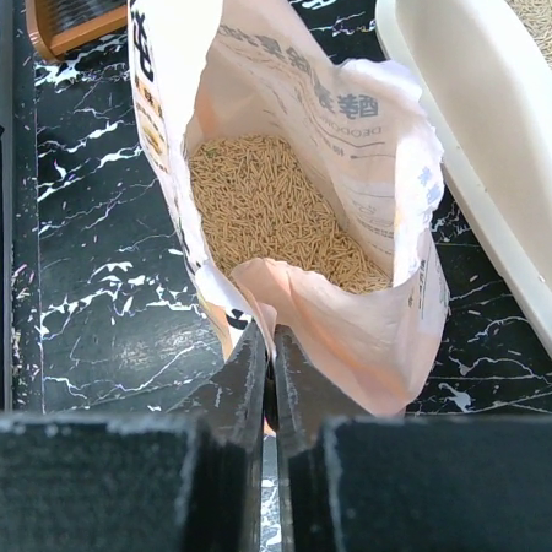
my fingertips and the litter box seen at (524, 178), less than 64 millimeters apart? Yes or no?
no
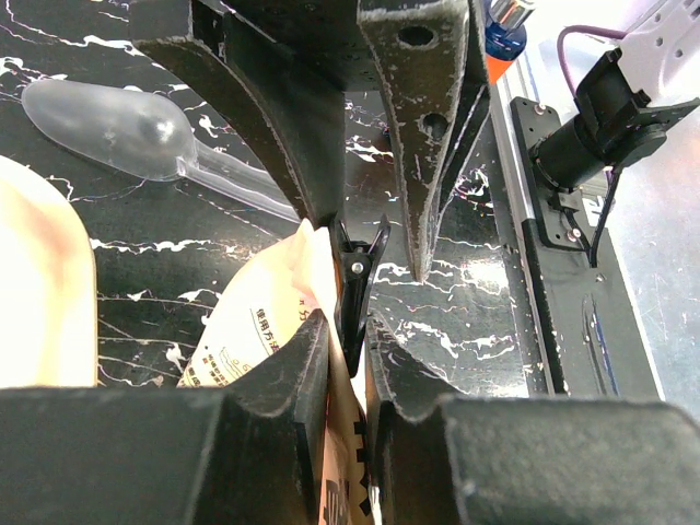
my fingertips and the translucent scoop, less than 110 millimeters apart? Yes or no?
no
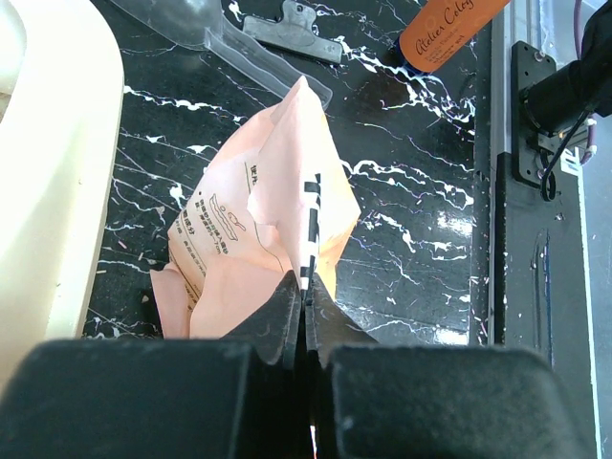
my fingertips and the translucent scoop, less than 100 millimeters apart? Yes or no?
no
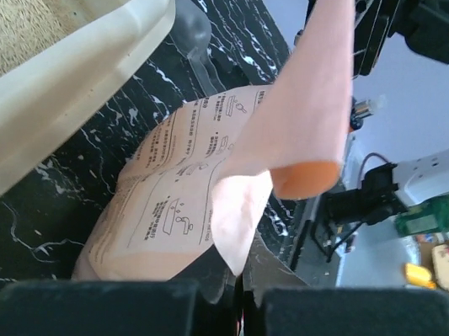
my fingertips and the litter box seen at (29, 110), less than 70 millimeters apart? Yes or no?
no
